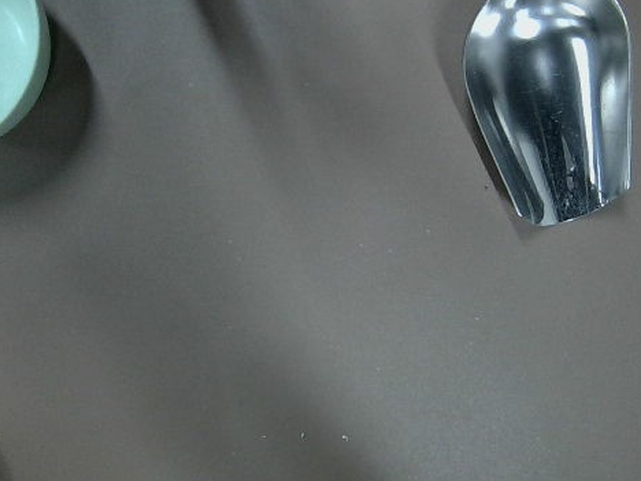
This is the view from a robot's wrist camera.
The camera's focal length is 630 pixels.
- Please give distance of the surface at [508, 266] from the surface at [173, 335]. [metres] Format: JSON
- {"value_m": 0.216}
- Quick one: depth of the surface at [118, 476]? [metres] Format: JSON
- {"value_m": 0.408}
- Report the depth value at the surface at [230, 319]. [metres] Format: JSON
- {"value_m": 0.403}
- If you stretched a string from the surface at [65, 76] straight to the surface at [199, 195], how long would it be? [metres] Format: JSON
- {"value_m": 0.112}
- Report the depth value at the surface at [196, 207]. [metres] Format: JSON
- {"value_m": 0.401}
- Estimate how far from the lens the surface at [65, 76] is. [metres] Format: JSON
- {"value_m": 0.402}
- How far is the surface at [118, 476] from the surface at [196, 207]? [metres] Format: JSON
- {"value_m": 0.178}
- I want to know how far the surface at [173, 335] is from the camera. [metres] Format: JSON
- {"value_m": 0.404}
